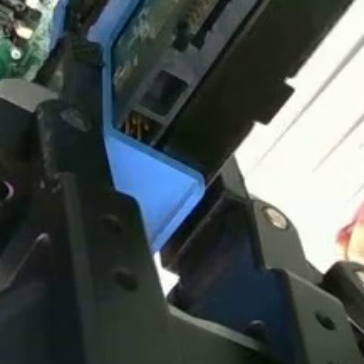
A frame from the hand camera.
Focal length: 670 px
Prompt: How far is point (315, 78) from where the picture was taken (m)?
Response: 0.478 meters

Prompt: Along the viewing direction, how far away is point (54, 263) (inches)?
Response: 3.3 inches

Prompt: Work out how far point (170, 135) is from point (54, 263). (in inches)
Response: 1.9 inches

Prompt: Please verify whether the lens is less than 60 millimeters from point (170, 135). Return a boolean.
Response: False

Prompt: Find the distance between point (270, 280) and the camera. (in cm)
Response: 10.5 centimeters

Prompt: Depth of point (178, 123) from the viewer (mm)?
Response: 125 millimeters

